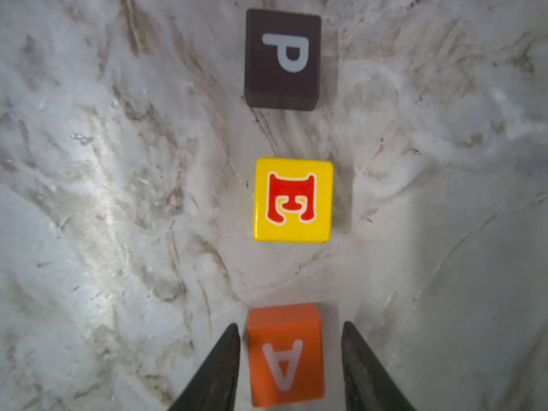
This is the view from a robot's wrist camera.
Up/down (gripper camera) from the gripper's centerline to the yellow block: up
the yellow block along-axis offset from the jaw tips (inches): 0.6
